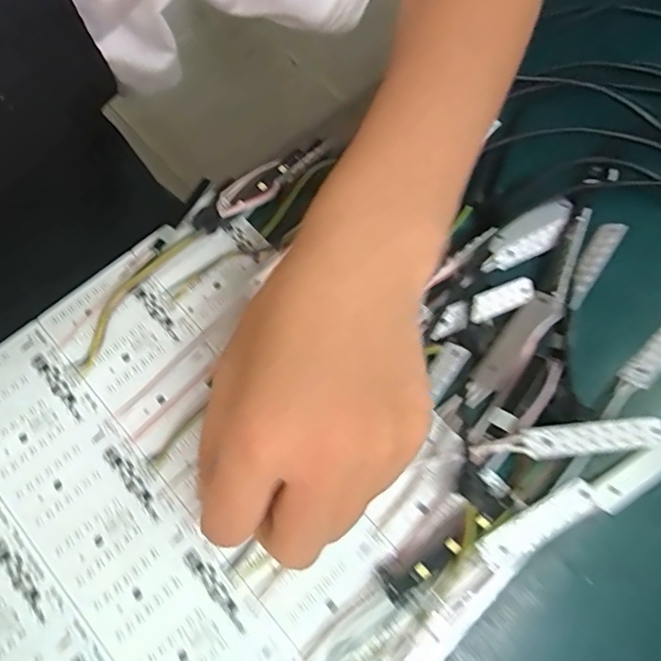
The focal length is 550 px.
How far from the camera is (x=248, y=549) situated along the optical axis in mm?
243

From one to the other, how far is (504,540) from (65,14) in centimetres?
27.7

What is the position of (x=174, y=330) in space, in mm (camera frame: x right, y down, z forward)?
(-77, 0, 265)

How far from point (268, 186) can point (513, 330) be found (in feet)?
0.474

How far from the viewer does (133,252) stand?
0.898 feet

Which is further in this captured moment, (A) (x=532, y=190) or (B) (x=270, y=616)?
(A) (x=532, y=190)

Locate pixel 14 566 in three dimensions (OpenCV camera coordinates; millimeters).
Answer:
(-132, 98, 223)

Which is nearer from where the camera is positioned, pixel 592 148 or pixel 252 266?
pixel 252 266

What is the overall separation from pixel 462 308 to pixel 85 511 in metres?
0.197

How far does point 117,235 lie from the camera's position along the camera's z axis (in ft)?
1.300

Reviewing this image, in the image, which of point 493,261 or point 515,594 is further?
point 493,261

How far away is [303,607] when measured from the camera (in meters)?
0.240

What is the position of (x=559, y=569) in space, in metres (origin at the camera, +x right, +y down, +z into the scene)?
(0.097, 0.102, 0.261)

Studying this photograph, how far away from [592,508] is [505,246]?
129 millimetres

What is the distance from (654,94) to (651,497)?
0.766 feet

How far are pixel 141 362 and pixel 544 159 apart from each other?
0.808 ft

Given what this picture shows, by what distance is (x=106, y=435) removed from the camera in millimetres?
246

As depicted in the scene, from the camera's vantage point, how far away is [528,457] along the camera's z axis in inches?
10.43

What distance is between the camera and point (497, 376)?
27.6cm

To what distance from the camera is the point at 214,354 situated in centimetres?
26.5

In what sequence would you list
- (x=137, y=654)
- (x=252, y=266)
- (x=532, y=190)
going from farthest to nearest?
(x=532, y=190)
(x=252, y=266)
(x=137, y=654)

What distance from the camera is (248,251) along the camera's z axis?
284 mm

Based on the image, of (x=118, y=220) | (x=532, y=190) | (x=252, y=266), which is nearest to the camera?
(x=252, y=266)
